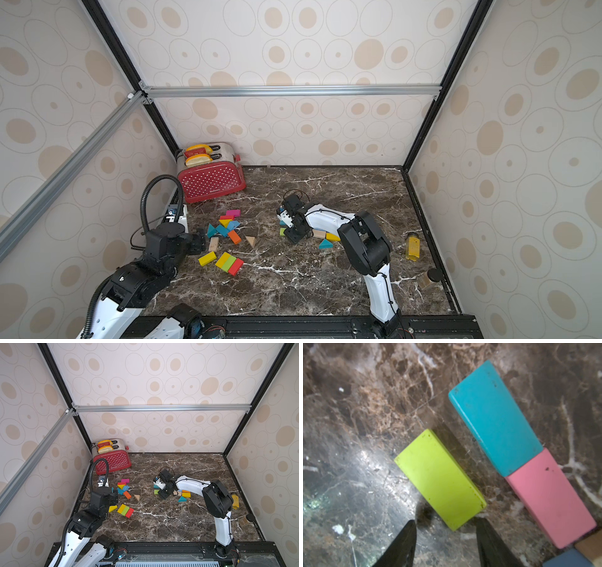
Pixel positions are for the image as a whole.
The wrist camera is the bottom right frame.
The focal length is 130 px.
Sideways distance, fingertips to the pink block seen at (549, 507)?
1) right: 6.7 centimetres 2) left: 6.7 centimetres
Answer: 1
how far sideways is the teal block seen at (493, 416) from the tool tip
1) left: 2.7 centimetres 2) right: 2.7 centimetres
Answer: 2
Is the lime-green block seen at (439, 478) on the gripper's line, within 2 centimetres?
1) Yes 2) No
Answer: 2
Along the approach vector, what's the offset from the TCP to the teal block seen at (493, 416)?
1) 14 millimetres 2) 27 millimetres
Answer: 1
